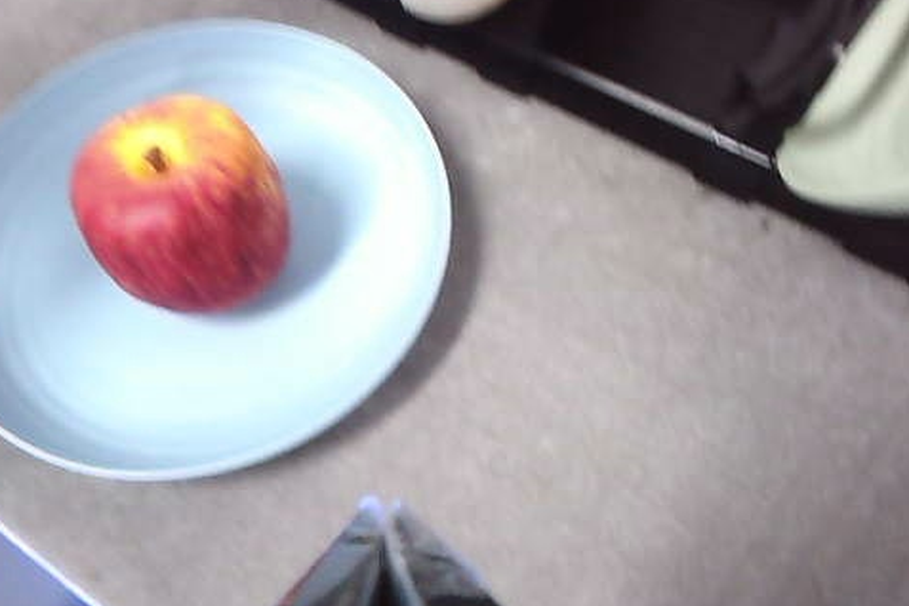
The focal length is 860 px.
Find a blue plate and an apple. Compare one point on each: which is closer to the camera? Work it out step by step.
Blue plate: pixel (109, 385), depth: about 32.0 cm
Apple: pixel (176, 195), depth: about 27.0 cm
Comparison: 27.0 < 32.0
Answer: apple
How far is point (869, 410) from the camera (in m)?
0.296
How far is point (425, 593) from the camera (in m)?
0.101
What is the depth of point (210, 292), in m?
0.295
